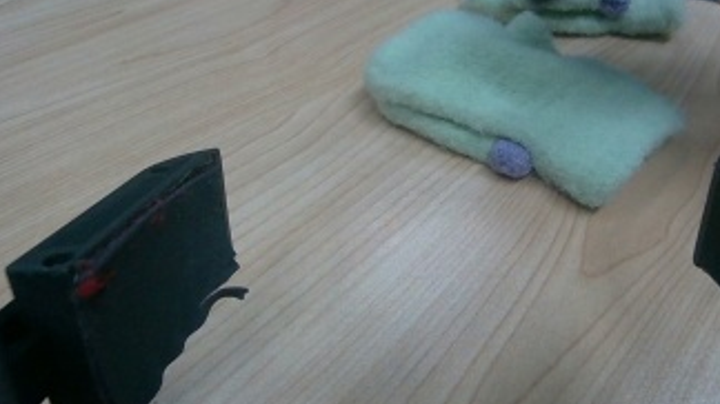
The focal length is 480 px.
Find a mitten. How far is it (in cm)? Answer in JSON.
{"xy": [536, 112], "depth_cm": 17.5}
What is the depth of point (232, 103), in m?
0.211
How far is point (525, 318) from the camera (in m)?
0.135
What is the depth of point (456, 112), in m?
0.179
